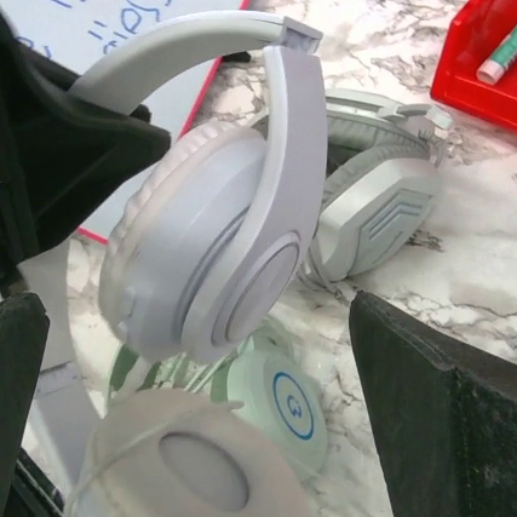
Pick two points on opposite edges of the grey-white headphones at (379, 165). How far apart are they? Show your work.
True size ≈ 13.5 cm
Endpoints: (364, 271), (389, 99)
Size in the image = √((389 − 364)² + (271 − 99)²) = 174 px
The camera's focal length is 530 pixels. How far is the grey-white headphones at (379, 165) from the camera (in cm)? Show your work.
Distance = focal length × true size ÷ size in the image = 530 × 13.5 ÷ 174 = 41.1 cm
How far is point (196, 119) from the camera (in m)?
0.62
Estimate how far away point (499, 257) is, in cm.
41.2
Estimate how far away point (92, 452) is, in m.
0.19
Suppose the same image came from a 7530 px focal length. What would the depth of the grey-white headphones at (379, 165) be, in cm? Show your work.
Distance = focal length × true size ÷ size in the image = 7530 × 13.5 ÷ 174 = 584.2 cm
